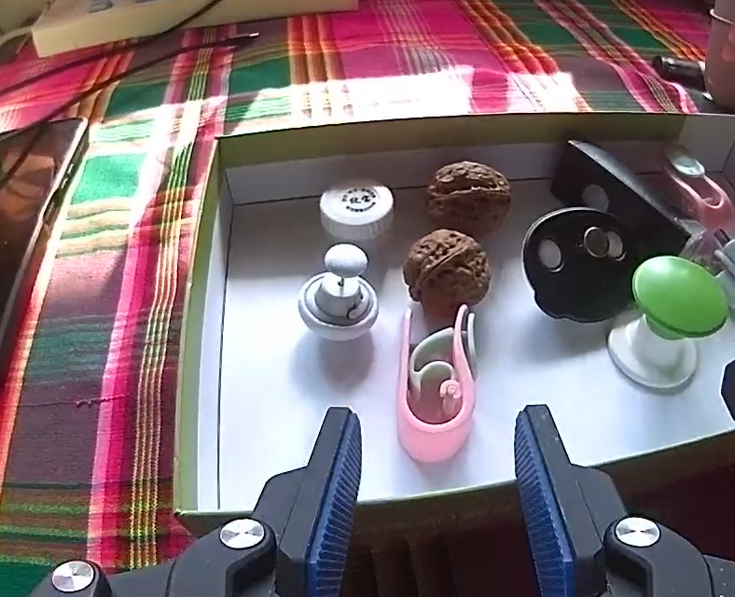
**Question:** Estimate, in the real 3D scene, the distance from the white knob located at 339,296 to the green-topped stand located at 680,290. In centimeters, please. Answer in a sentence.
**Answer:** The vector from the white knob located at 339,296 to the green-topped stand located at 680,290 has a length of 11 centimeters.

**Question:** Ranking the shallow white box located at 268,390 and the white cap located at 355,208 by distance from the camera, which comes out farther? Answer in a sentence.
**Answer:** Between the shallow white box located at 268,390 and the white cap located at 355,208, the more distant from the lens is the white cap.

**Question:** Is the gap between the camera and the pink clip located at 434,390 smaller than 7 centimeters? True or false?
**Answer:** False.

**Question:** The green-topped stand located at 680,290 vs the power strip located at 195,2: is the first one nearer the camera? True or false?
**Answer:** True.

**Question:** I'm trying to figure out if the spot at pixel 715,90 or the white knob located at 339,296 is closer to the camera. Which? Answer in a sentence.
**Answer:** Depth-wise, of the spot at pixel 715,90 and the white knob located at 339,296, the nearer is the white knob located at 339,296.

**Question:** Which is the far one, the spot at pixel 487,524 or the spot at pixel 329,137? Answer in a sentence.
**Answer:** Checking the spot at pixel 487,524 against the spot at pixel 329,137, the farther from the camera turns out to be the spot at pixel 329,137.

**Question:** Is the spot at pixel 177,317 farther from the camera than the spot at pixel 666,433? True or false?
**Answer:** True.

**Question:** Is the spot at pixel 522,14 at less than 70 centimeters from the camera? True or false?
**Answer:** True.

